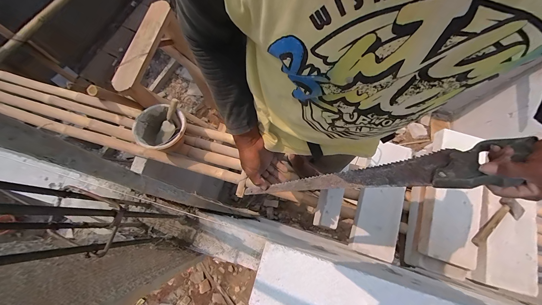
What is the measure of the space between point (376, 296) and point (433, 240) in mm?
987

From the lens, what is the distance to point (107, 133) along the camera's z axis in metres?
1.430

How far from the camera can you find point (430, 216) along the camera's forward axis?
1.054 m

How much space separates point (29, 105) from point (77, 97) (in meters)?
0.346

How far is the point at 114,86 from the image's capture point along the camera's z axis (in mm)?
1113

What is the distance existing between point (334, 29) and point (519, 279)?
1433mm

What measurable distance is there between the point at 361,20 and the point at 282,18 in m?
0.056

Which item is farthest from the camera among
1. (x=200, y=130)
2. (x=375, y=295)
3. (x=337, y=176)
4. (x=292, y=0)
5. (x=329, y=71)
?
(x=200, y=130)

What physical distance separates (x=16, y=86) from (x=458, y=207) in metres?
2.663

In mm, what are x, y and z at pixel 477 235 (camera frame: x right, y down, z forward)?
(908, 366, 1010)

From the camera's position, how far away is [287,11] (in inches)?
6.48

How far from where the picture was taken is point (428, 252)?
1021mm

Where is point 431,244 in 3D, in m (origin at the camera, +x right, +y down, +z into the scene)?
(0.708, 0.408, 1.011)

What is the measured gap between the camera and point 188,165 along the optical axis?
134.2 centimetres

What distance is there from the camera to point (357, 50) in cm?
17.7

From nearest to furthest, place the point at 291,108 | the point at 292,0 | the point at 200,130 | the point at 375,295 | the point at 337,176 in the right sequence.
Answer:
the point at 292,0 < the point at 375,295 < the point at 291,108 < the point at 337,176 < the point at 200,130

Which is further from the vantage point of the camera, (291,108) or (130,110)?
(130,110)

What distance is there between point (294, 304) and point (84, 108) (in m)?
1.794

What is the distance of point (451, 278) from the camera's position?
3.591ft

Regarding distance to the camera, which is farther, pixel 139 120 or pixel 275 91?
pixel 139 120

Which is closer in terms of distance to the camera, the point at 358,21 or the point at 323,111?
the point at 358,21

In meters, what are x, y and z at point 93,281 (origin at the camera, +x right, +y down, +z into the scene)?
(-0.198, 0.143, 0.256)

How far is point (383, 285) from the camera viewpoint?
26.1 cm
